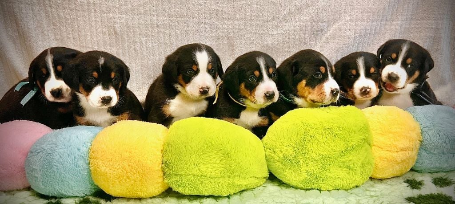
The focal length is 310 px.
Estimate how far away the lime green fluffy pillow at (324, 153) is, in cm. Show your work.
Edges: (261, 141), (372, 141)
Real size ≈ 17.6 cm
Apparent size = 372 - 261 = 111 px
Depth = focal length × real size / apparent size = 310 × 17.6 / 111 = 49.2 cm
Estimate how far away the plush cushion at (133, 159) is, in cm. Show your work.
Edges: (88, 159), (162, 159)
Real size ≈ 11.0 cm
Apparent size = 162 - 88 = 74 px
Depth = focal length × real size / apparent size = 310 × 11.0 / 74 = 46.1 cm
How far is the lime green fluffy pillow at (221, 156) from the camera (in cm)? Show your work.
Edges: (162, 156), (265, 156)
Real size ≈ 15.6 cm
Apparent size = 265 - 162 = 103 px
Depth = focal length × real size / apparent size = 310 × 15.6 / 103 = 47.0 cm
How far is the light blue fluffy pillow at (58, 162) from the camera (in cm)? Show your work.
Edges: (30, 186), (102, 128)
Real size ≈ 14.0 cm
Apparent size = √((102 - 30)² + (186 - 128)²) = 92 px
Depth = focal length × real size / apparent size = 310 × 14.0 / 92 = 47.2 cm
